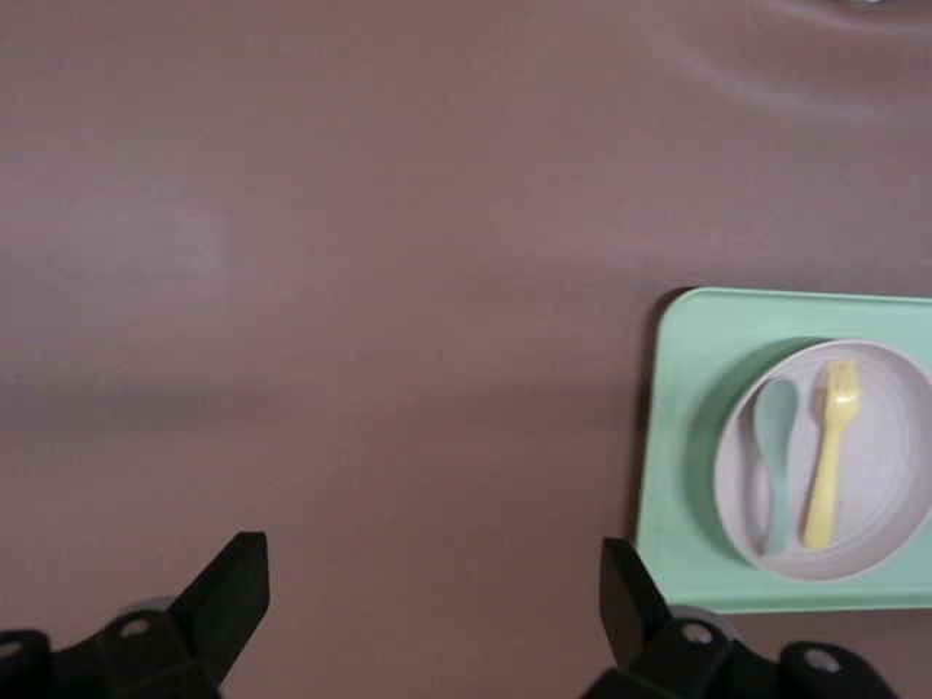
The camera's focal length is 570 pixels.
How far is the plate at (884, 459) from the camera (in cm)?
46.5
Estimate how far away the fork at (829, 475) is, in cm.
46.2
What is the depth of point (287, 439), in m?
0.407
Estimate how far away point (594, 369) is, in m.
0.427
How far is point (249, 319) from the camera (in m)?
0.392
